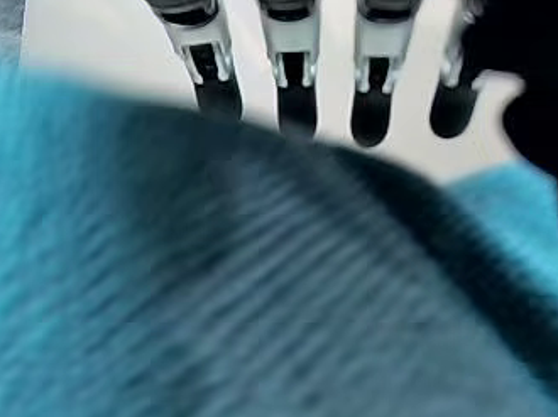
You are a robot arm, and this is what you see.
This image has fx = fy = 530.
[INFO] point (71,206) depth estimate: 9.7 centimetres
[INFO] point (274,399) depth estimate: 7.6 centimetres
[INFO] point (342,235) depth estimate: 9.4 centimetres
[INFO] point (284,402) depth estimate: 7.7 centimetres
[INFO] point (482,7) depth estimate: 5.7 centimetres
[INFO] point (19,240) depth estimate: 9.2 centimetres
